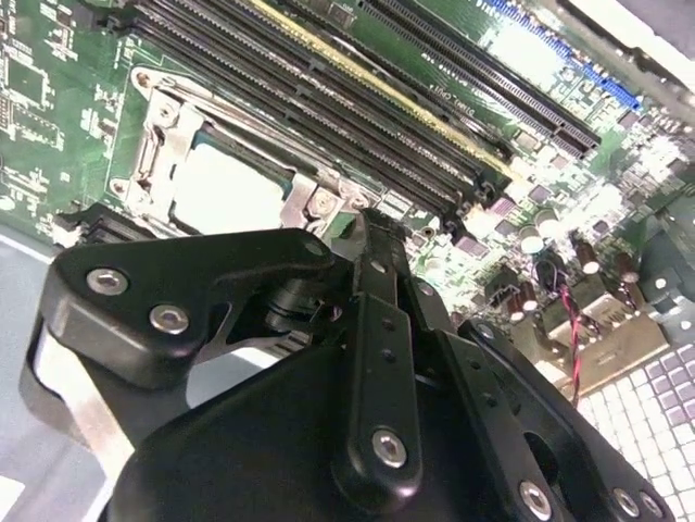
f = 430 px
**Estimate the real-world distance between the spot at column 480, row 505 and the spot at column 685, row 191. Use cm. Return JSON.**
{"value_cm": 14.7}

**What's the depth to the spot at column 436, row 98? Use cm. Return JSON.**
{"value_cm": 14.9}

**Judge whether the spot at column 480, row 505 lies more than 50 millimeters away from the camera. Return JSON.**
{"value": true}

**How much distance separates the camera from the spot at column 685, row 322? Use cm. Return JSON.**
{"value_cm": 15.0}

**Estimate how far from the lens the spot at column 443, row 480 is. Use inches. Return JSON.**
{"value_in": 2.7}

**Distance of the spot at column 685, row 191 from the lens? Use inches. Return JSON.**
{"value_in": 6.0}

